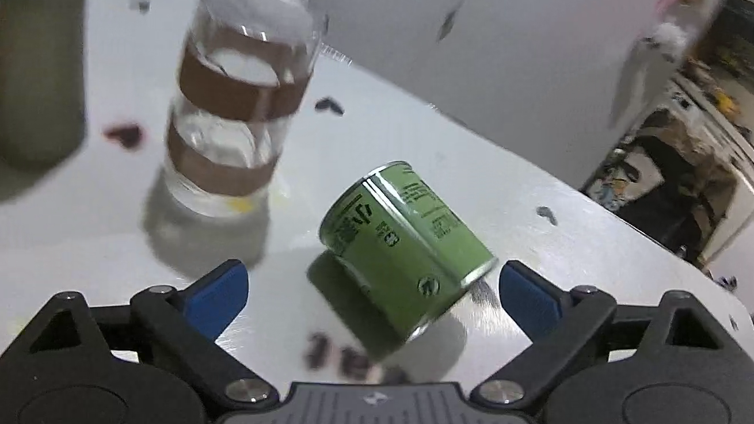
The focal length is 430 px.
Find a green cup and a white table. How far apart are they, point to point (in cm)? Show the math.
Green cup: pixel (404, 252), depth ≈ 22.0 cm
White table: pixel (87, 263), depth ≈ 19.4 cm
Gap in the image plane ≈ 17.4 cm
Depth gap = 22.0 − 19.4 = 2.6 cm
Distance = √(gap in the image plane² + depth gap²) = √(17.4² + 2.6²) = 17.6 cm
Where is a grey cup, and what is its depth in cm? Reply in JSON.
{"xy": [41, 62], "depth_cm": 18.5}
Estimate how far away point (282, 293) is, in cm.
24.2
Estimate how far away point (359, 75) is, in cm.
49.2
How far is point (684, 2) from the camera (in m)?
0.80
